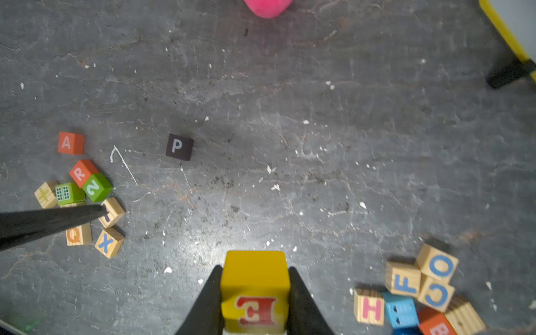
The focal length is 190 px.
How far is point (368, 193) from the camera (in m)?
0.238
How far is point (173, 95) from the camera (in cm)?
27.4
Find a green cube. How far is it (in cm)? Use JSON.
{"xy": [97, 187], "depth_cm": 27.8}
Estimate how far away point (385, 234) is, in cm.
23.5
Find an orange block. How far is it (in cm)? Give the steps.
Pixel: (71, 141)
Endpoints: (70, 154), (72, 133)
Size in the image = √((72 − 70)² + (154 − 133)²) = 21 px
Real size ≈ 3.0 cm
Depth = focal length × real size / size in the image = 190 × 3.0 / 21 = 27.1 cm
